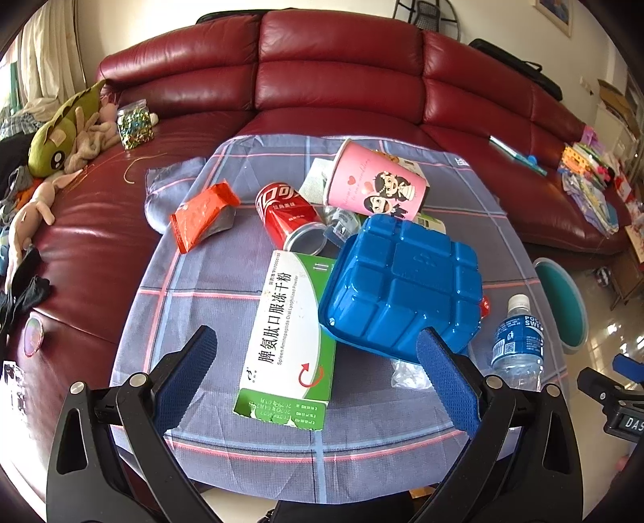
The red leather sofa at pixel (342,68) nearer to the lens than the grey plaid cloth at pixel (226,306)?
No
